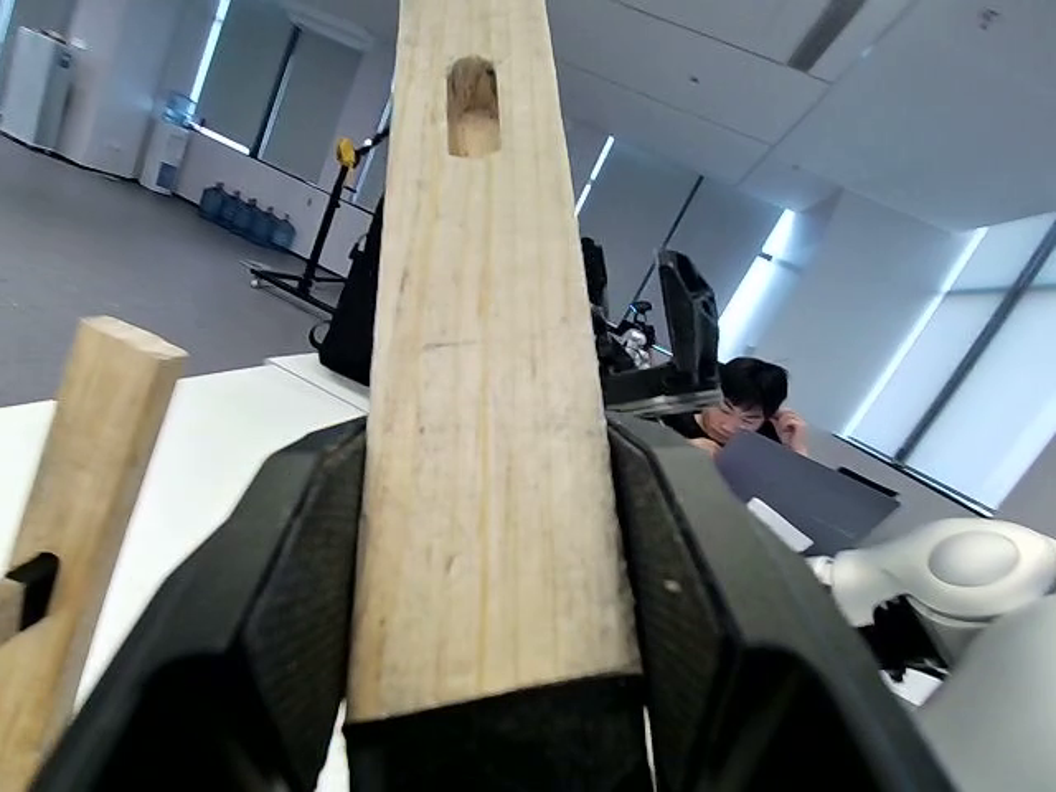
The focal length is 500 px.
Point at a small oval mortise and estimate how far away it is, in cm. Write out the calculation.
Location: (474, 108)
Edge pixels: (446, 107), (497, 105)
Apparent size = √((497 − 446)² + (107 − 105)²) = 51 px
Physical size ≈ 1.2 cm
Distance = focal length × physical size ÷ apparent size = 500 × 1.2 ÷ 51 = 11.8 cm
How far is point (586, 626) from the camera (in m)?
0.071
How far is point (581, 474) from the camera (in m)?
0.079
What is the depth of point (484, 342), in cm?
8.9
